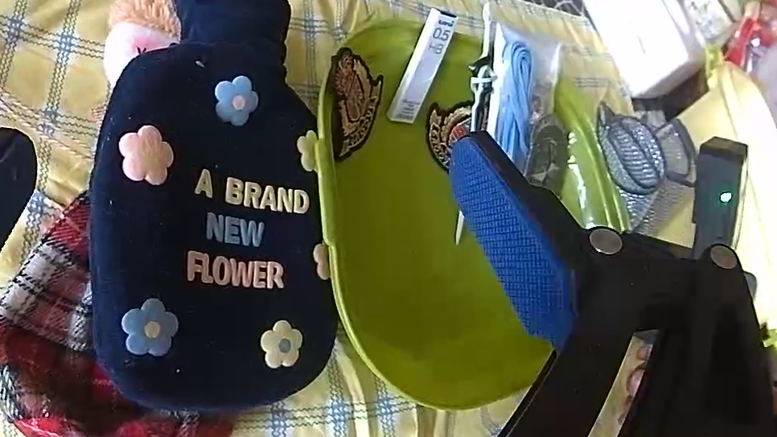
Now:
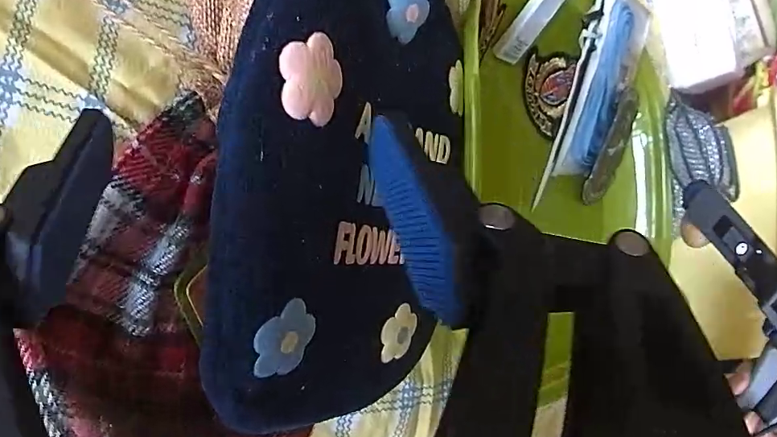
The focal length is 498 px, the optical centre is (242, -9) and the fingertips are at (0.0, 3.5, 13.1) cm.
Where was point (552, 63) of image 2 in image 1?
[457, 113]
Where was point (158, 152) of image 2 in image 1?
[79, 222]
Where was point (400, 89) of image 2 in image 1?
[239, 157]
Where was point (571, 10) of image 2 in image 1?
[458, 63]
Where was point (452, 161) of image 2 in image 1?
[311, 210]
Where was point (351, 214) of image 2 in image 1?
[201, 246]
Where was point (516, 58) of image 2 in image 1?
[412, 117]
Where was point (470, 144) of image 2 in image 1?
[321, 195]
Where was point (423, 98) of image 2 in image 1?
[268, 162]
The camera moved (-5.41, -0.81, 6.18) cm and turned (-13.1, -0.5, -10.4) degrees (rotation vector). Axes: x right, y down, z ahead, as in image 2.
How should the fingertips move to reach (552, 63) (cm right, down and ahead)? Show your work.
Same point in image 1: (457, 113)
Lens distortion: too large to triangulate
Estimated depth ~ 26.7 cm
Right of the camera ~ 19.5 cm
Down from the camera ~ 4.5 cm
Offset = (right, down, depth) - fingertips = (19.5, 4.5, 26.7) - (0.0, 3.5, 13.1) = (19.5, 1.0, 13.6) cm
Would the fingertips close on that exact spot? no
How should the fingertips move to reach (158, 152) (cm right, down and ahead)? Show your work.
Same point in image 1: (79, 222)
Lens distortion: too large to triangulate
Estimated depth ~ 13.7 cm
Right of the camera ~ -2.4 cm
Down from the camera ~ 4.7 cm
Offset = (right, down, depth) - fingertips = (-2.4, 4.7, 13.7) - (0.0, 3.5, 13.1) = (-2.4, 1.2, 0.6) cm
Would the fingertips close on that exact spot? maybe
